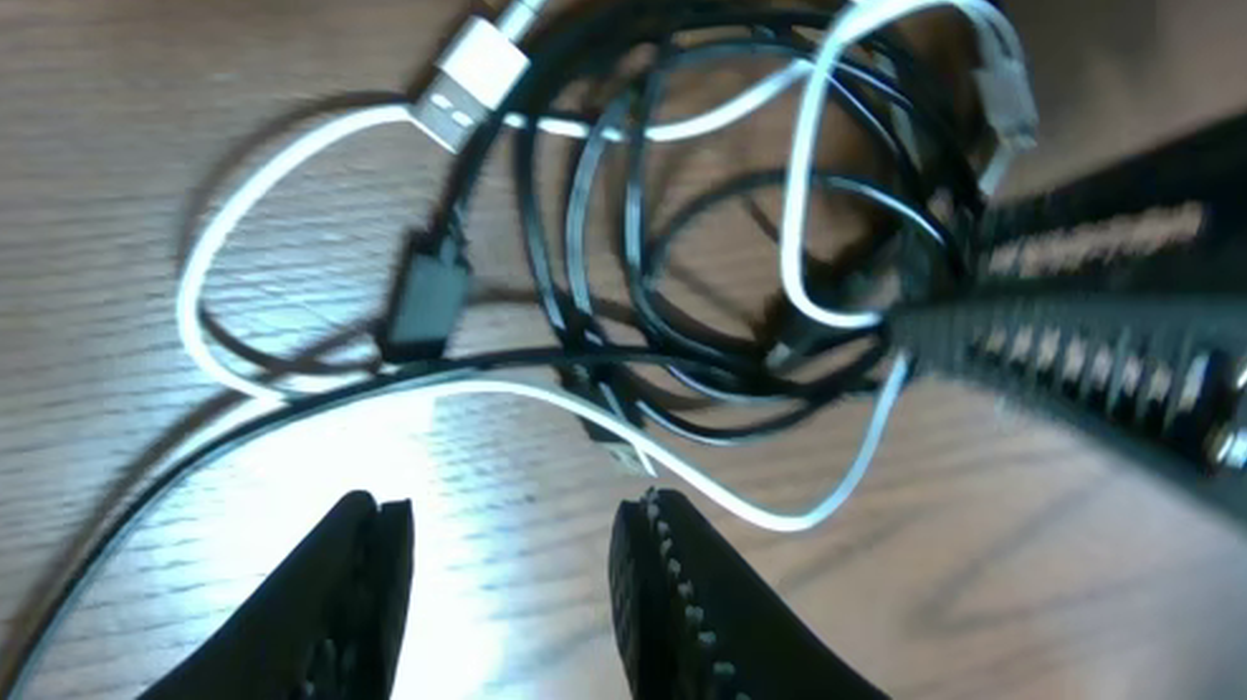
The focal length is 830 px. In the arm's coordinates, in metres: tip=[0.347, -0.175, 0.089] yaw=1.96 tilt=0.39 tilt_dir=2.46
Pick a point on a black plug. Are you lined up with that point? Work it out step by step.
Black plug: at (433, 281)
Where the gripper would land: (362, 285)
Error right in the image: about 0.016 m
Error up in the image: about 0.001 m
Image right, in the arm's axes = (cos(yaw), sin(yaw)) = (cos(1.96), sin(1.96)) = (-0.379, 0.925)
Image up, in the arm's axes = (-sin(yaw), cos(yaw)) = (-0.925, -0.379)
Move = error right * image right + error up * image up = 0.016 * (-0.379, 0.925) + 0.001 * (-0.925, -0.379) = (-0.007, 0.014) m
New position = tip + move = (0.347, -0.175) + (-0.007, 0.014) = (0.340, -0.161) m
Distance to move = sqrt((-0.007)^2 + 0.014^2) = 0.016 m
Lined up (within 0.02 m)? 0.016 < 0.02, so yes
